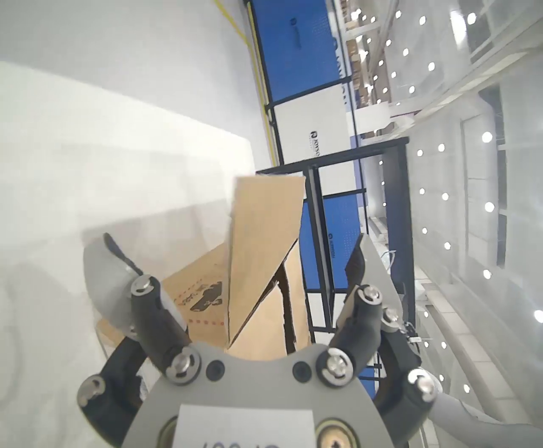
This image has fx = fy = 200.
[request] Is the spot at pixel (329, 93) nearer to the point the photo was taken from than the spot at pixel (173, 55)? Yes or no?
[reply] no
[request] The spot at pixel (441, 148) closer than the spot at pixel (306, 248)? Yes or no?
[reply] no
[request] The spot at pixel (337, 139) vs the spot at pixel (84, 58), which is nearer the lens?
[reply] the spot at pixel (84, 58)
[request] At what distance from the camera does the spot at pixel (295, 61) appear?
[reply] 2.63 metres
